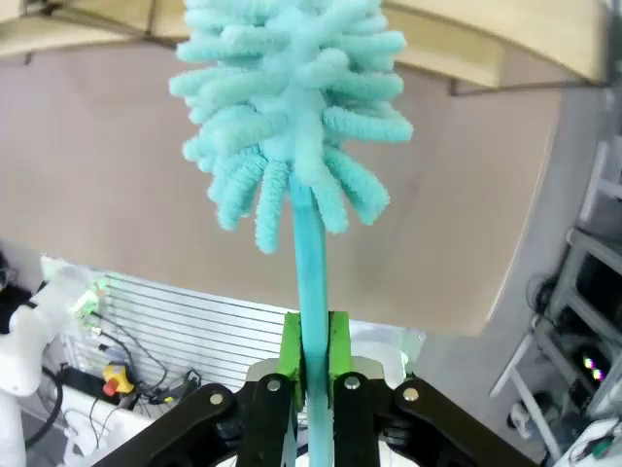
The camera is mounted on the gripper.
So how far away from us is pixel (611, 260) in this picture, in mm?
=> About 1019 millimetres
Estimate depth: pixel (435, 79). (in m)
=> About 0.474 metres
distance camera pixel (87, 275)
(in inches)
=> About 31.6 inches
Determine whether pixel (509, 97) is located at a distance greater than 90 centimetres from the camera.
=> No
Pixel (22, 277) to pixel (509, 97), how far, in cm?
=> About 266.1 centimetres
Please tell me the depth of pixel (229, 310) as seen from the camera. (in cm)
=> About 81.2 centimetres
